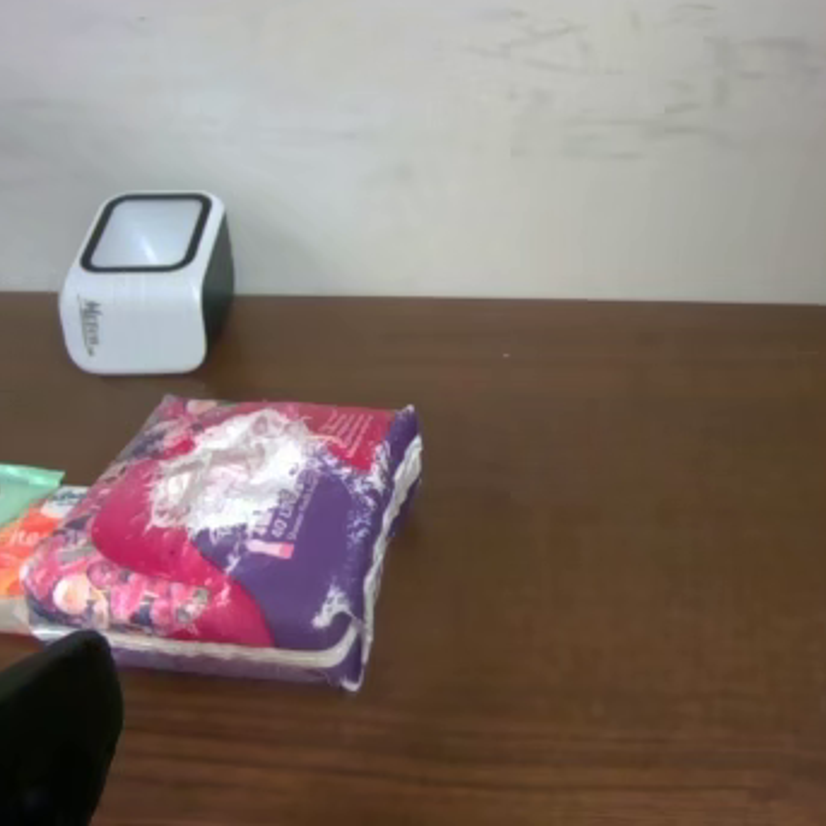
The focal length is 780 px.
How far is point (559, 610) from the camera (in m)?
0.33
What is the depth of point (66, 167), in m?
0.58
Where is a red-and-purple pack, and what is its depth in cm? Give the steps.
Location: (208, 559)
Endpoints: (72, 515), (384, 548)
Span in the image = sqrt((384 - 72)^2 + (548 - 515)^2) = 314 px
Real span ≈ 11.9 cm
Distance from the camera = focal length * real span / span in the image = 780 * 11.9 / 314 = 29.6 cm
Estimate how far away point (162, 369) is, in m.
0.51
